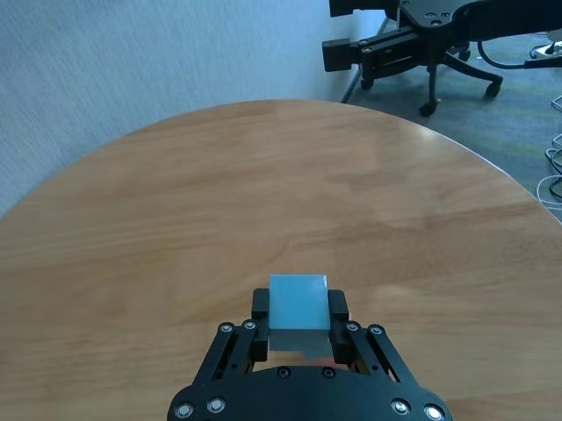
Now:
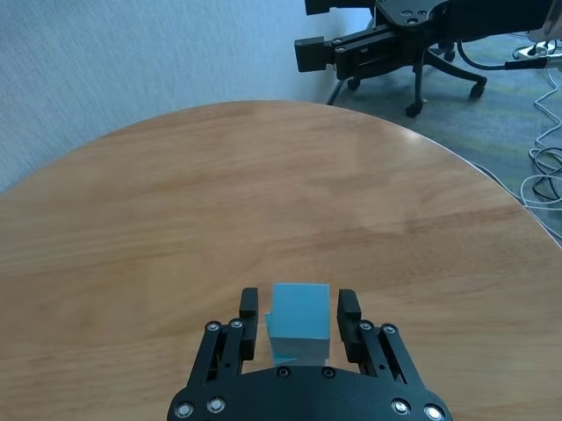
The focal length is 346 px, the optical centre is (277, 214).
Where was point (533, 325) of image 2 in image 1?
[550, 318]
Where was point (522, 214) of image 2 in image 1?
[539, 210]
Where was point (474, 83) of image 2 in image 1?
[490, 83]
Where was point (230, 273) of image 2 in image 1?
[254, 264]
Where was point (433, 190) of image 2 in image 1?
[451, 187]
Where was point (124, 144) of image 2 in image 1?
[149, 141]
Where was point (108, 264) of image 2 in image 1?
[137, 255]
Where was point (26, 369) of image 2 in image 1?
[65, 351]
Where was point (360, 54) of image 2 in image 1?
[385, 55]
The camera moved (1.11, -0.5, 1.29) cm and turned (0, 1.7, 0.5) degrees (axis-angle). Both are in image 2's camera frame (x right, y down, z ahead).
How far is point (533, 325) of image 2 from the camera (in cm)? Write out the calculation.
Match in image 1: (550, 318)
Lens distortion: small
Corrected for the turn = (550, 318) rotated by (0, -1.7, -0.5) degrees = (535, 313)
Parallax in y = 313 - 325 = -12 px
Pixels from centre = 313 - 214 = 99 px
Depth = (focal length * move down - pixels from centre * move ahead) / parallax = (346 * (-0.5) - 99 * 1.29) / (-12) = (-173 - 127.71) / (-12) = -300.71 / (-12) = 25.1 cm
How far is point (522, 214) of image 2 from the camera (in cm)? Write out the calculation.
Match in image 1: (539, 210)
Lens distortion: small
Corrected for the turn = (539, 210) rotated by (0, -1.7, -0.5) degrees = (523, 208)
Parallax in y = 208 - 214 = -6 px, too small to triangulate
Depth by eye: about 30.5 cm
